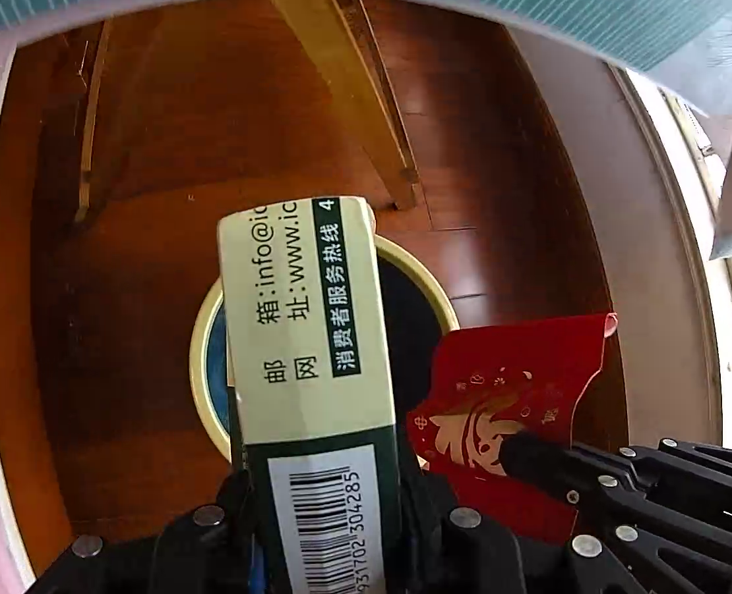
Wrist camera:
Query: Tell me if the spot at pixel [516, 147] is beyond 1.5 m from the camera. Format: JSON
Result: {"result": false}
